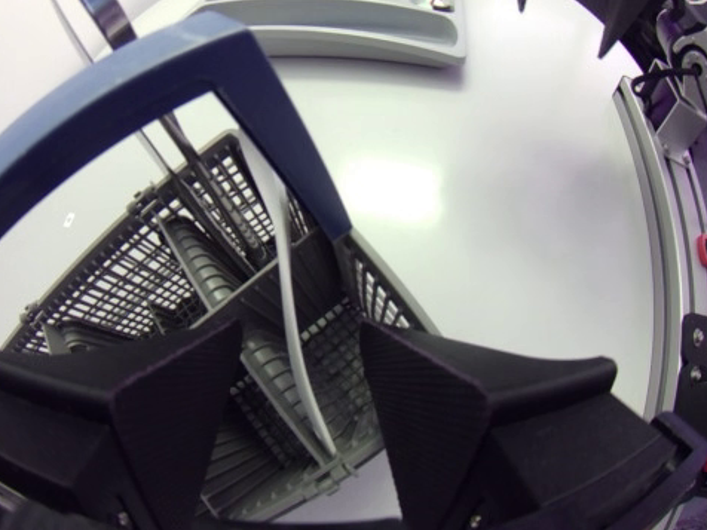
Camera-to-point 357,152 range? 11.0 inches
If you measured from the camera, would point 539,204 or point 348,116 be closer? point 539,204
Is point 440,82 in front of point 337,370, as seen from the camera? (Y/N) N
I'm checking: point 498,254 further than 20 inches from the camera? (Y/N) N
